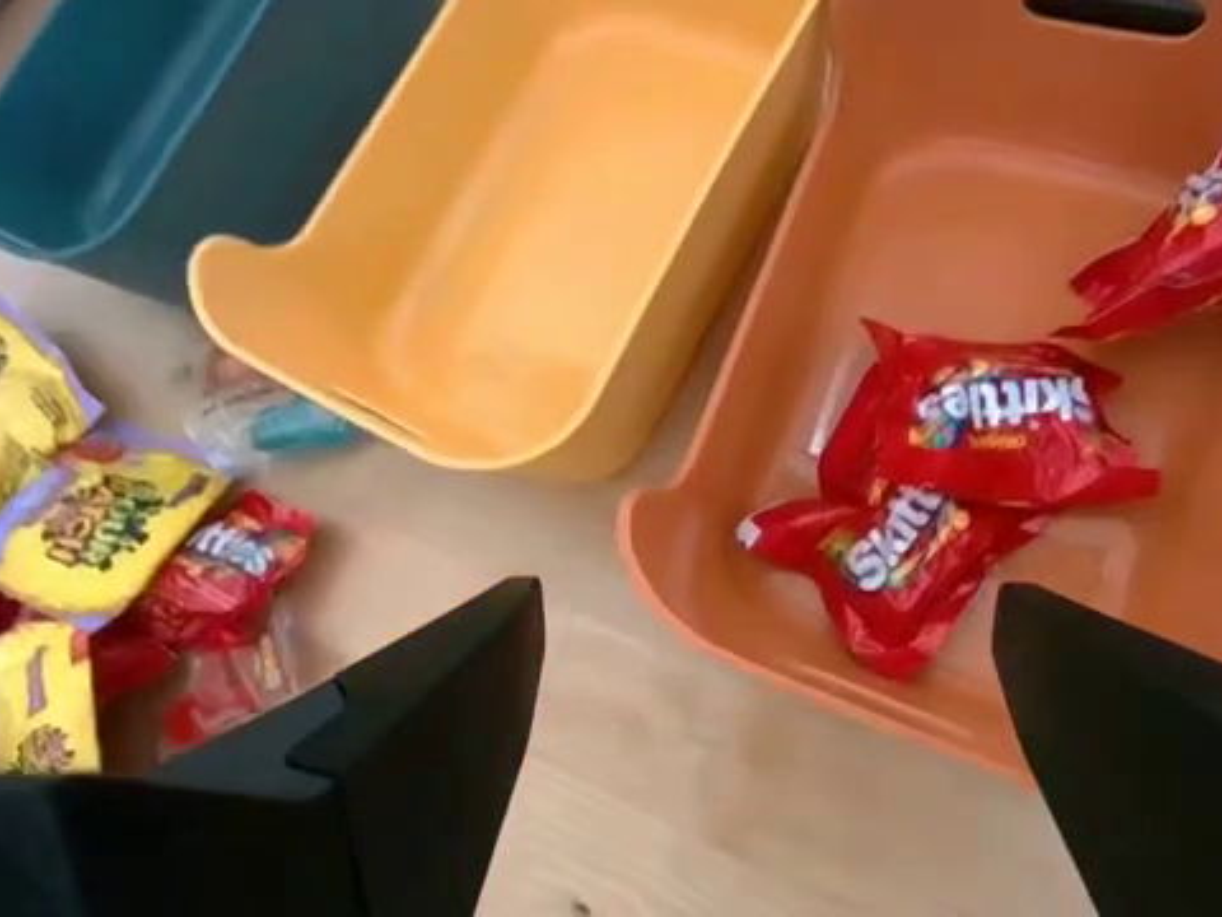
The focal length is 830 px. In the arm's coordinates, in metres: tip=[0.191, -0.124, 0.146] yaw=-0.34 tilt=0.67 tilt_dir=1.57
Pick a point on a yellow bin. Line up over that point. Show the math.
Yellow bin: at (556, 243)
Going straight down, the gripper lands at: (856, 652)
Gap right in the image ≈ -0.105 m
Gap up in the image ≈ 0.153 m
Image right, in the arm's axes = (cos(yaw), sin(yaw)) = (cos(-0.34), sin(-0.34)) = (0.943, -0.333)
Image up, in the arm's axes = (-sin(yaw), cos(yaw)) = (0.333, 0.943)
Move = gap right × image right + gap up × image up = -0.105 × (0.943, -0.333) + 0.153 × (0.333, 0.943) = (-0.048, 0.179) m
New position = tip + move = (0.191, -0.124) + (-0.048, 0.179) = (0.143, 0.055) m
Distance to move = √((-0.048)² + 0.179²) = 0.185 m
Lined up already (within 0.02 m)? 0.185 ≥ 0.02, so no
